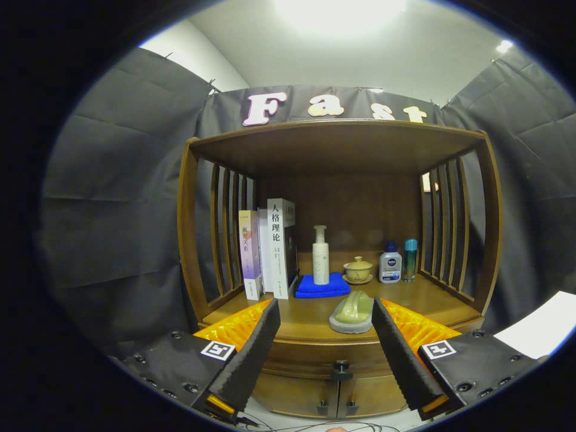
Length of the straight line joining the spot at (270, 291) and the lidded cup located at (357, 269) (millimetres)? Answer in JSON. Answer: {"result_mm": 239}
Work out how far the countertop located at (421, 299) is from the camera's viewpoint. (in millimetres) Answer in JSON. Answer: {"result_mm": 324}
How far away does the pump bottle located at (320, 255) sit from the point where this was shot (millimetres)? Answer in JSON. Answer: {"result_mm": 495}
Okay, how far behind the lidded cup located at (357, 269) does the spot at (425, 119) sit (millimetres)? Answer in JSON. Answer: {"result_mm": 603}
